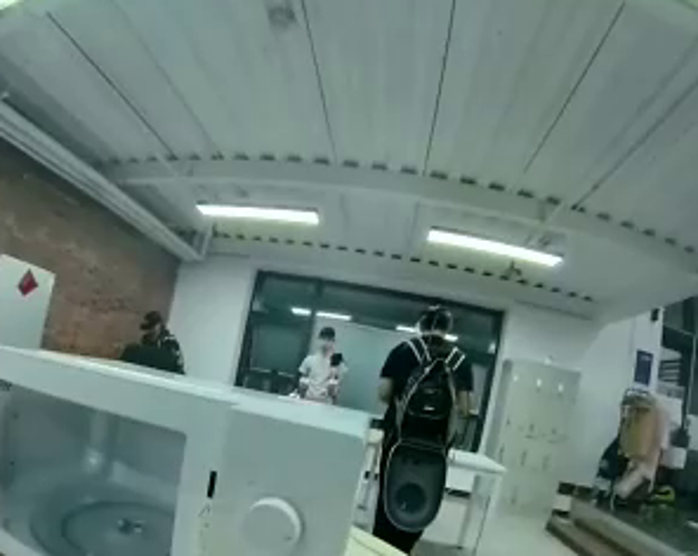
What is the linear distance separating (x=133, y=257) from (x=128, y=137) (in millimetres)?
1599

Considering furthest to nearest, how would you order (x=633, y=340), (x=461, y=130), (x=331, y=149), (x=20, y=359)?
(x=633, y=340) → (x=331, y=149) → (x=461, y=130) → (x=20, y=359)

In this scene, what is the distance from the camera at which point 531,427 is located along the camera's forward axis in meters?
3.612

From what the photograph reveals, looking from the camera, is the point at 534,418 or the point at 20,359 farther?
the point at 534,418

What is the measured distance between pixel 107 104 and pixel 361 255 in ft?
10.917

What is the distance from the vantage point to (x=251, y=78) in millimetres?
2337

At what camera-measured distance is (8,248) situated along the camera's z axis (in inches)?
93.97

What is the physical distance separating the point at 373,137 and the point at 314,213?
850 millimetres

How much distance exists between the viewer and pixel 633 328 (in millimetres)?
4315

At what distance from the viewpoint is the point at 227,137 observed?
2964 mm

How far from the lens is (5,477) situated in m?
0.280

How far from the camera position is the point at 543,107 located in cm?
209.3

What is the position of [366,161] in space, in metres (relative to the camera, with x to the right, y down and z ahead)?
(0.146, -0.957, 3.033)

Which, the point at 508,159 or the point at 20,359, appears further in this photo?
the point at 508,159

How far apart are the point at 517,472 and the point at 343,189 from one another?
11.477 feet

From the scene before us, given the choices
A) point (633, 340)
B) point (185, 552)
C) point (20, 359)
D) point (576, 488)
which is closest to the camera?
point (185, 552)

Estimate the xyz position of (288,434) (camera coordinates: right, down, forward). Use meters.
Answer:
(-0.037, 0.095, 0.201)

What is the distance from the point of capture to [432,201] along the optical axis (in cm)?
298.9

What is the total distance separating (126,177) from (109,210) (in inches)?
21.25

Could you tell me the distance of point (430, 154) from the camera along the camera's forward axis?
9.144ft

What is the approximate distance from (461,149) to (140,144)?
271.6 centimetres

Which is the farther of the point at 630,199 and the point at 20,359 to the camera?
the point at 630,199

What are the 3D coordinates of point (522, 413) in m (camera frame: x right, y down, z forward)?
(2.029, 1.440, 3.680)
